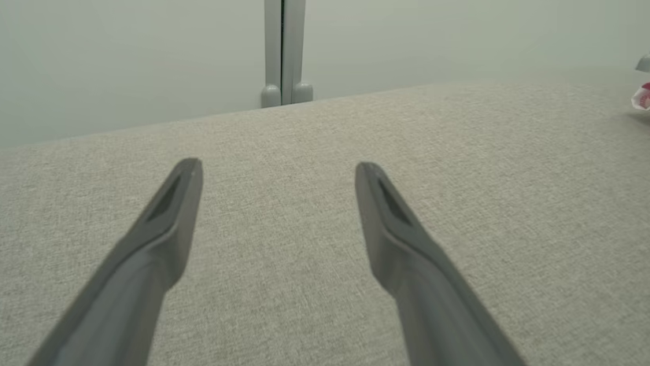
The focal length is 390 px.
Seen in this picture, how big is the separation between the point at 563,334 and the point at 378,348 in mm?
88

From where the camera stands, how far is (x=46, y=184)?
242 mm

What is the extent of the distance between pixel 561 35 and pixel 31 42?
1.097m

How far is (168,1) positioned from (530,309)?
60.2cm

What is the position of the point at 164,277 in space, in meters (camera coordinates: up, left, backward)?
(-0.020, 0.033, -0.078)

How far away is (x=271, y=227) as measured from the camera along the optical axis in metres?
0.227

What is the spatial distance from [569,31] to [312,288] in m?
1.035

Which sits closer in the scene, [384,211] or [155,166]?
[384,211]

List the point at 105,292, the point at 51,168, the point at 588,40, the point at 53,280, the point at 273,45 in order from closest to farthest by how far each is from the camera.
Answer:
the point at 105,292
the point at 53,280
the point at 51,168
the point at 273,45
the point at 588,40

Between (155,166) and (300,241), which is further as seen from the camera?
(155,166)

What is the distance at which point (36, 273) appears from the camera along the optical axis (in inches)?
7.21

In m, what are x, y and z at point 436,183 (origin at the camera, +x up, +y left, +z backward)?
(0.001, -0.075, -0.276)

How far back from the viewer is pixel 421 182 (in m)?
0.276

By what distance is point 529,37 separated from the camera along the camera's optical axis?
2.986 ft

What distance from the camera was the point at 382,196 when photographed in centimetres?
9.4

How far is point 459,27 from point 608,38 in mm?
472

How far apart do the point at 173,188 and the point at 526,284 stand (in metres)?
0.194

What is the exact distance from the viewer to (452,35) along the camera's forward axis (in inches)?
32.27

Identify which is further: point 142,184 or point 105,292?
point 142,184

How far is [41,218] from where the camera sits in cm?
21.4

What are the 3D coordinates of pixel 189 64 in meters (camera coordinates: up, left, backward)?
(0.206, 0.234, -0.627)

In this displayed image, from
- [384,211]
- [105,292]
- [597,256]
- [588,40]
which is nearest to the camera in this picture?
[105,292]

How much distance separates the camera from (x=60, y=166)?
0.262 m
